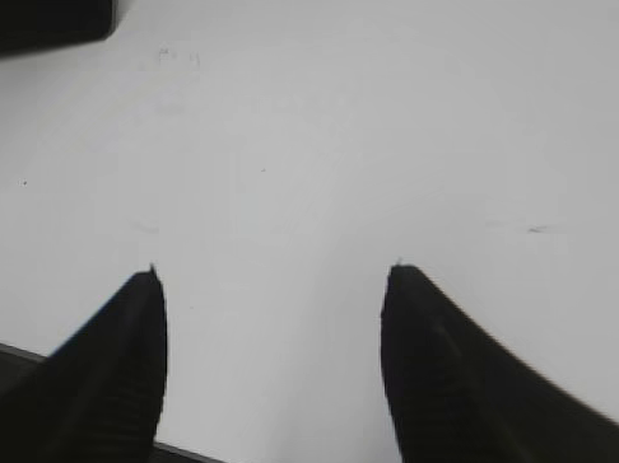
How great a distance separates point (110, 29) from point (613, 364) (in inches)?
15.88

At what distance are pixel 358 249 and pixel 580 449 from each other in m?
0.311

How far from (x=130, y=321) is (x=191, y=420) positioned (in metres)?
0.245

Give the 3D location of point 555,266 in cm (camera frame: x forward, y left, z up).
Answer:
(38.0, -14.6, -2.0)

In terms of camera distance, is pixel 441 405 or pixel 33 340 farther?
pixel 33 340

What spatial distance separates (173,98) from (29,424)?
38.6 cm

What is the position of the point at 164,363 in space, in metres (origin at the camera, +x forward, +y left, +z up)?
(0.116, 0.027, -0.024)

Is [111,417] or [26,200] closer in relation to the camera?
[111,417]

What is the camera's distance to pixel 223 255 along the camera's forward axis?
373mm

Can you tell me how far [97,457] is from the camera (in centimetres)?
7.8

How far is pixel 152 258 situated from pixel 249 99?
13.9cm

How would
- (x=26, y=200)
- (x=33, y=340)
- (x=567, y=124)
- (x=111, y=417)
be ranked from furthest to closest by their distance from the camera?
(x=567, y=124) → (x=26, y=200) → (x=33, y=340) → (x=111, y=417)

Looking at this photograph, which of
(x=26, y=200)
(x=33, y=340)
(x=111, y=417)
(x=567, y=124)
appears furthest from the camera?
(x=567, y=124)

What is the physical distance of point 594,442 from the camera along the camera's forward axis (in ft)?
0.230

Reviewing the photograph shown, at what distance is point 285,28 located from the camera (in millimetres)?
476

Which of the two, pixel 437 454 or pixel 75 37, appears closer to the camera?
pixel 437 454

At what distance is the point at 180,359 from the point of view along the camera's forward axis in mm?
339

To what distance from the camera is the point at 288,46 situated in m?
0.467

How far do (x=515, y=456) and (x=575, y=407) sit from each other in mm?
16

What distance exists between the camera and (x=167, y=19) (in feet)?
1.559

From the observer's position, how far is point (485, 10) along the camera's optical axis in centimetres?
49.7

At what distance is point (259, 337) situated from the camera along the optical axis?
34.8cm

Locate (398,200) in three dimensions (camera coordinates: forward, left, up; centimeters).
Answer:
(39.9, -5.6, 2.0)
